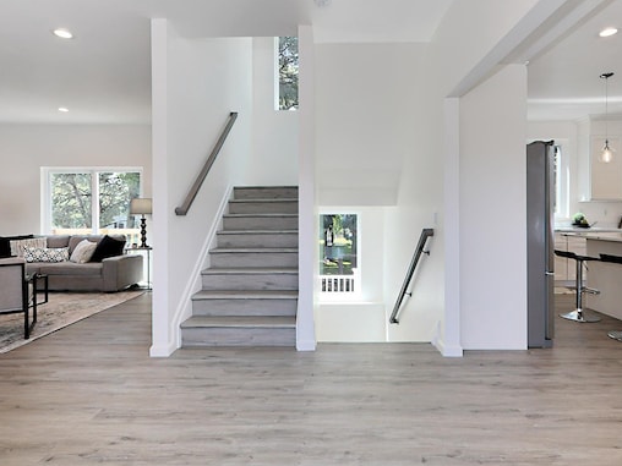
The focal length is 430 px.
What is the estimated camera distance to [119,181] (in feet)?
25.3

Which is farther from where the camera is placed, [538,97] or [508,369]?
[538,97]

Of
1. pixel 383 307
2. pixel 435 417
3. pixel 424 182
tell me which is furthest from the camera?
pixel 383 307

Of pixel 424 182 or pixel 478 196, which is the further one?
pixel 424 182

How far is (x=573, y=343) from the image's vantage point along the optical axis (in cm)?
365

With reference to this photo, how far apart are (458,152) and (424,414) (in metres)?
1.99

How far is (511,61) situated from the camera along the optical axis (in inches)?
116

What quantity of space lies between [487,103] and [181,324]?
3085 millimetres

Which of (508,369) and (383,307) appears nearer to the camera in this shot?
(508,369)

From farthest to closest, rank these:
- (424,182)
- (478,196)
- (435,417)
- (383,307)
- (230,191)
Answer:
(383,307), (230,191), (424,182), (478,196), (435,417)

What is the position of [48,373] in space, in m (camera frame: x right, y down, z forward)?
(-1.82, 0.98, 3.14)

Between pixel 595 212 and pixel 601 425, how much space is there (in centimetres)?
575

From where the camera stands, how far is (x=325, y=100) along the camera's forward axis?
4.67 metres

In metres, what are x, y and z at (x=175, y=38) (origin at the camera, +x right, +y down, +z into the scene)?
(-1.11, -1.61, 3.69)

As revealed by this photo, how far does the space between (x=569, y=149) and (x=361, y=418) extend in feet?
21.0

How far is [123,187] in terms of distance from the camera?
303 inches

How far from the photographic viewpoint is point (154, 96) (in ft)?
11.5

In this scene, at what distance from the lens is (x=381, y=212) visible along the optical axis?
6977mm

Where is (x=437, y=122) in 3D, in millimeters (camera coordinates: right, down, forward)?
(1064, -922, 3555)

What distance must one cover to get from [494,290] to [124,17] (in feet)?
12.0

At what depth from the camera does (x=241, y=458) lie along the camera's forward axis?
1.96 metres

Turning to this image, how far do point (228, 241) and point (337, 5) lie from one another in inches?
100

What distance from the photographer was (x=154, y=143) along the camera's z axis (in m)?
3.49
